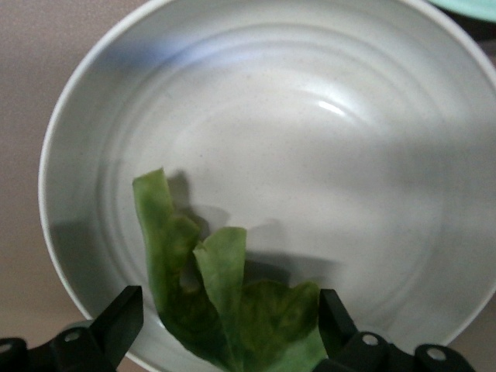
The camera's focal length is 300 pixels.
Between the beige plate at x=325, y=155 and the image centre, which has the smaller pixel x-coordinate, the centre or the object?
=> the centre
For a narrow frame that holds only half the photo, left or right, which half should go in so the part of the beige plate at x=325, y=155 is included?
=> right
